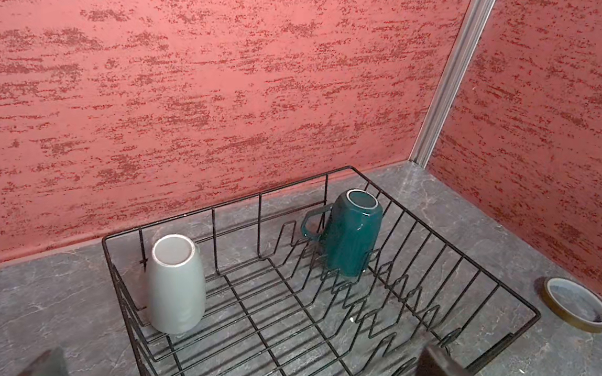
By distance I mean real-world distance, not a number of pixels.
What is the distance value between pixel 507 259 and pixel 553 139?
24.4cm

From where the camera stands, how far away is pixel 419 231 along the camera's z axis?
2.499ft

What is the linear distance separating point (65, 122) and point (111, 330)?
0.917ft

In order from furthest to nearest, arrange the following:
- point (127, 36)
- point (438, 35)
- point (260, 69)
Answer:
point (438, 35)
point (260, 69)
point (127, 36)

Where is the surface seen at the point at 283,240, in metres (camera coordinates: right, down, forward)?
(-0.038, 0.088, 0.662)

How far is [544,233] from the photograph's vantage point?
0.84 m

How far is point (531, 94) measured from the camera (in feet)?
2.62

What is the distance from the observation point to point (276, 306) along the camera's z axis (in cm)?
55.2

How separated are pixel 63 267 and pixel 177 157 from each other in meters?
0.24

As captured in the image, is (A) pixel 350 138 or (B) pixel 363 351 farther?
(A) pixel 350 138

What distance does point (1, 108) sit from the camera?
394mm

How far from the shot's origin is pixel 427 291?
0.65 meters

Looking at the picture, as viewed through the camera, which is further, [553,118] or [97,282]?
[553,118]

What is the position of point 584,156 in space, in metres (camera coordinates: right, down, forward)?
(0.516, -0.059, 0.759)

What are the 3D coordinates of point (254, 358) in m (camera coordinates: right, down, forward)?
(-0.066, 0.212, 0.480)

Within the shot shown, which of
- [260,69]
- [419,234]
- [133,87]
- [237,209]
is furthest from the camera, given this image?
[419,234]

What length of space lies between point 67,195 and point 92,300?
162 mm

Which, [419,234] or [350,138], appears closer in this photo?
[419,234]

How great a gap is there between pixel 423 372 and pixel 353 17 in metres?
0.64

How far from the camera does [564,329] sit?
648mm

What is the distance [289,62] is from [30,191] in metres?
0.46

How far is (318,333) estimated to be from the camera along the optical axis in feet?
1.75

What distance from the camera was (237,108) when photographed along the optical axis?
1.988 feet
